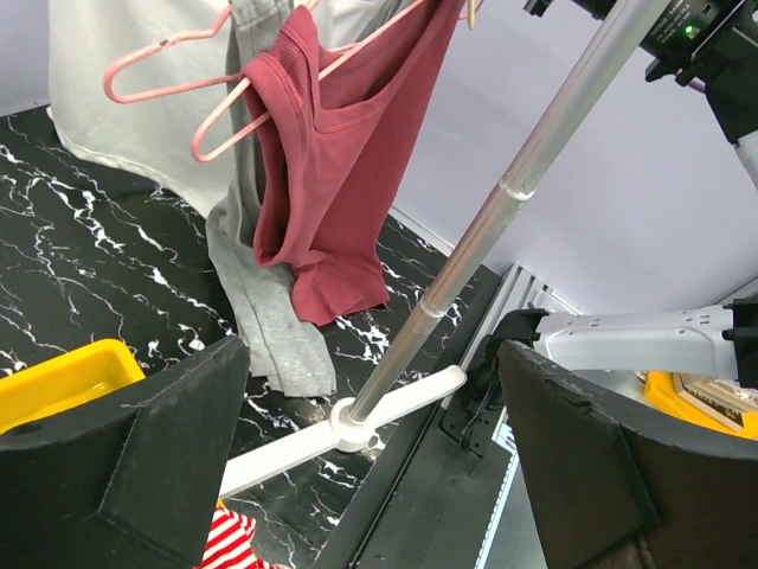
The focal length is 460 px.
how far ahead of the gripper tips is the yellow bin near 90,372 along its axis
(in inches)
5.8 inches

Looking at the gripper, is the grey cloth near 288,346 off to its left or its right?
left

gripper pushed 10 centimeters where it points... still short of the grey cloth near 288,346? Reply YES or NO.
YES

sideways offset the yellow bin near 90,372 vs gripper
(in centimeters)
28.9 centimeters left

